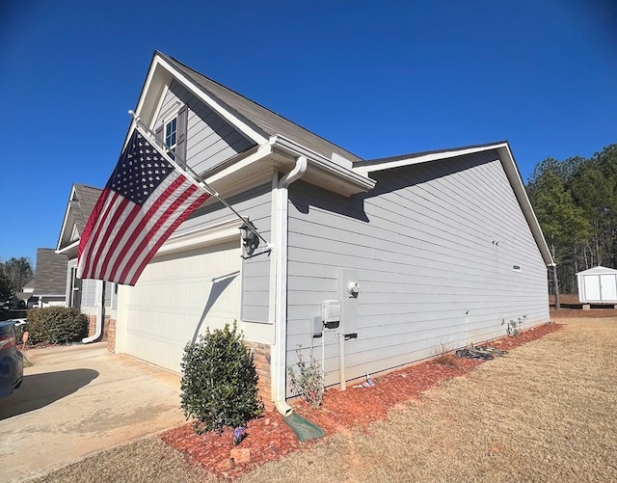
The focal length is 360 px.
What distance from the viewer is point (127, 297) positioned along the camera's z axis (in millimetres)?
9406

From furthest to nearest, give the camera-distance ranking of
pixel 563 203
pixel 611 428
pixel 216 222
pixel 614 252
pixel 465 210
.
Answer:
pixel 614 252 → pixel 563 203 → pixel 465 210 → pixel 216 222 → pixel 611 428

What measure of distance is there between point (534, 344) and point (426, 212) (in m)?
5.93

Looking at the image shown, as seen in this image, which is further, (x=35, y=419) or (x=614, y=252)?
(x=614, y=252)

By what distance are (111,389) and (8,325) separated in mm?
1964

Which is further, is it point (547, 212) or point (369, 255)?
point (547, 212)

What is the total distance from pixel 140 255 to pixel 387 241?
172 inches

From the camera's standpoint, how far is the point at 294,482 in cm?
309

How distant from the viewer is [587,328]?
14.8 m

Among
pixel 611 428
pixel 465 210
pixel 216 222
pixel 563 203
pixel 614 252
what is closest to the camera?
pixel 611 428

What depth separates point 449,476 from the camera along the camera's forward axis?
3172 mm

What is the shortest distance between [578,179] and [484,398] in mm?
39105

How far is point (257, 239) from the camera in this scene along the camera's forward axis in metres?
5.23

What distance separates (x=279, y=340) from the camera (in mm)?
4754

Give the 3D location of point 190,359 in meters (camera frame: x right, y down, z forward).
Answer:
(-1.45, 1.45, 4.41)

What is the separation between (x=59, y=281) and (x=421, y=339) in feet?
71.3

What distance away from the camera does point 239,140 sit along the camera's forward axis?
5746mm

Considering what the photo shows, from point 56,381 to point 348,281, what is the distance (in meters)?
6.04

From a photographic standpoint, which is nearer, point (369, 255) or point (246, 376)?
point (246, 376)

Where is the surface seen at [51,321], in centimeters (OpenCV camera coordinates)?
(-855, 266, 1191)

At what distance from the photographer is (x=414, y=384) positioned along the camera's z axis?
6172 millimetres

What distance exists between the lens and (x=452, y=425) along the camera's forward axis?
4336 millimetres

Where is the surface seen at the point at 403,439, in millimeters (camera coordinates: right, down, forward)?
(1046, 2176, 3939)
